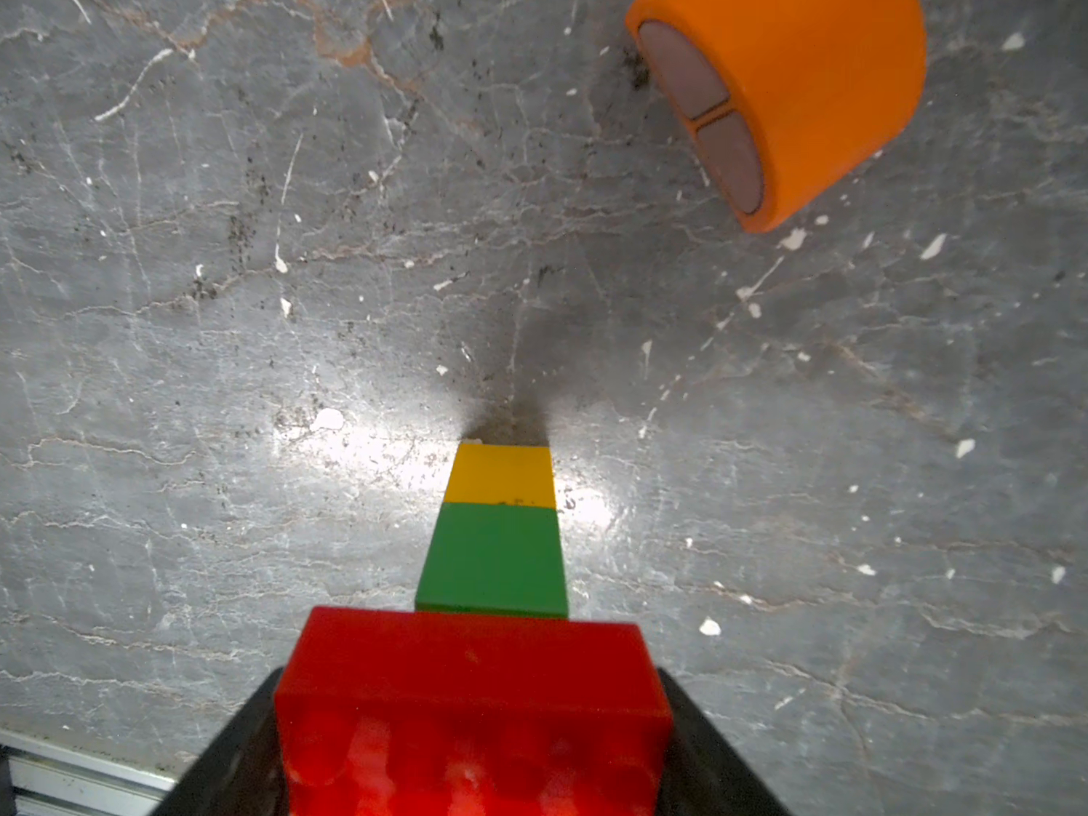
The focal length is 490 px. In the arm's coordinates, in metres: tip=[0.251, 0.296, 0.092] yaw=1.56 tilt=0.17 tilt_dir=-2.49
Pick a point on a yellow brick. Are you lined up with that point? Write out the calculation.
Yellow brick: at (497, 473)
Spot straight below the gripper: (477, 692)
Error right in the picture ≈ -0.001 m
Error up in the picture ≈ 0.014 m
Picture right, in the arm's axes = (cos(yaw), sin(yaw)) = (cos(1.56), sin(1.56)) = (0.011, 1.000)
Picture up, in the arm's axes = (-sin(yaw), cos(yaw)) = (-1.000, 0.011)
Move = error right · picture right + error up · picture up = -0.001 · (0.011, 1.000) + 0.014 · (-1.000, 0.011) = (-0.014, -0.001) m
Goal = tip + move = (0.251, 0.296) + (-0.014, -0.001) = (0.237, 0.295) m
Distance to move = √((-0.014)² + (-0.001)²) = 0.014 m
Lined up (within 0.02 m)? 0.014 < 0.02, so yes
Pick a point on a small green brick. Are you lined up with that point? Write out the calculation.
Small green brick: at (492, 570)
Spot straight below the gripper: (477, 692)
Error right in the picture ≈ 0.001 m
Error up in the picture ≈ 0.012 m
Picture right, in the arm's axes = (cos(yaw), sin(yaw)) = (cos(1.56), sin(1.56)) = (0.011, 1.000)
Picture up, in the arm's axes = (-sin(yaw), cos(yaw)) = (-1.000, 0.011)
Move = error right · picture right + error up · picture up = 0.001 · (0.011, 1.000) + 0.012 · (-1.000, 0.011) = (-0.012, 0.001) m
Goal = tip + move = (0.251, 0.296) + (-0.012, 0.001) = (0.239, 0.297) m
Distance to move = √((-0.012)² + 0.001²) = 0.012 m
Lined up (within 0.02 m)? 0.012 < 0.02, so yes
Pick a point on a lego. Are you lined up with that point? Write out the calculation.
Lego: at (463, 728)
Spot straight below the gripper: (477, 692)
Error right in the picture ≈ -0.001 m
Error up in the picture ≈ 0.009 m (measured in the arm's xy plane; from this camera angle, the point appears below the landing spot)
Picture right, in the arm's axes = (cos(yaw), sin(yaw)) = (cos(1.56), sin(1.56)) = (0.011, 1.000)
Picture up, in the arm's axes = (-sin(yaw), cos(yaw)) = (-1.000, 0.011)
Move = error right · picture right + error up · picture up = -0.001 · (0.011, 1.000) + 0.009 · (-1.000, 0.011) = (-0.009, -0.001) m
Goal = tip + move = (0.251, 0.296) + (-0.009, -0.001) = (0.242, 0.295) m
Distance to move = √((-0.009)² + (-0.001)²) = 0.009 m
Lined up (within 0.02 m)? 0.009 < 0.02, so yes
